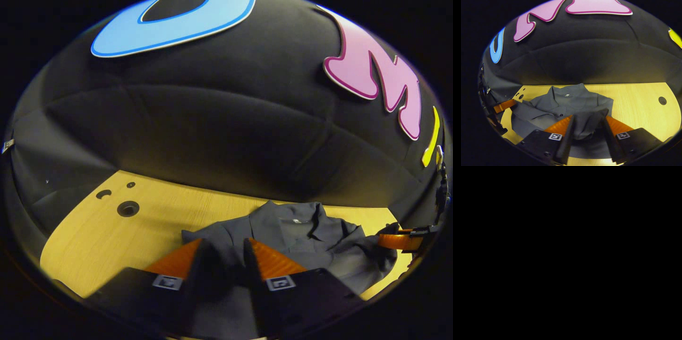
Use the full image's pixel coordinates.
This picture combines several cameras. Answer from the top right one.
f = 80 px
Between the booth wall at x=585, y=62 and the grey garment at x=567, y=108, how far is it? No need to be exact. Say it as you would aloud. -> Twenty-one centimetres.
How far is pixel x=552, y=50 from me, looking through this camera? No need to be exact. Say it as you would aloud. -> Twenty-one centimetres.
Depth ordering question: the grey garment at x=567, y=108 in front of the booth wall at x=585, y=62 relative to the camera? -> No.
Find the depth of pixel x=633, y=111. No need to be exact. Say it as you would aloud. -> Seventeen centimetres.
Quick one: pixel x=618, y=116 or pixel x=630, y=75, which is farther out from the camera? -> Pixel x=630, y=75.
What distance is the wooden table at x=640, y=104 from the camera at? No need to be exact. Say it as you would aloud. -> Eighteen centimetres.
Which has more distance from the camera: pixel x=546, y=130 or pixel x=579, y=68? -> Pixel x=579, y=68.
